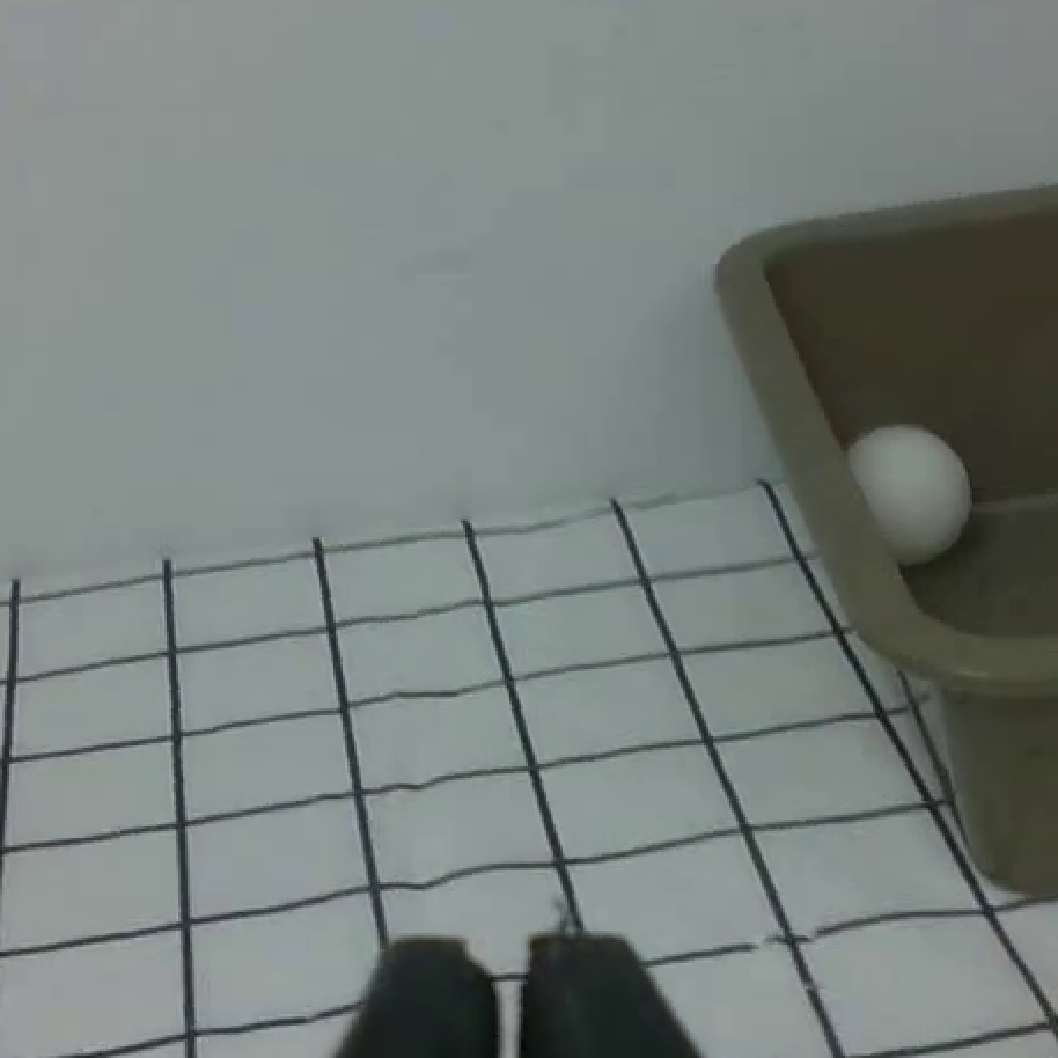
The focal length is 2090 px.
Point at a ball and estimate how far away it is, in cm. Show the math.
Pixel: (910, 475)
Endpoints: (885, 426), (946, 548)
Size in the image = √((946 - 885)² + (548 - 426)²) = 136 px
True size ≈ 3.9 cm
Depth = focal length × true size / size in the image = 2090 × 3.9 / 136 = 59.9 cm
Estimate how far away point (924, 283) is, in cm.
60.8
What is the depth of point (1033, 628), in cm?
58.4
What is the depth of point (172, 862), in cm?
54.3
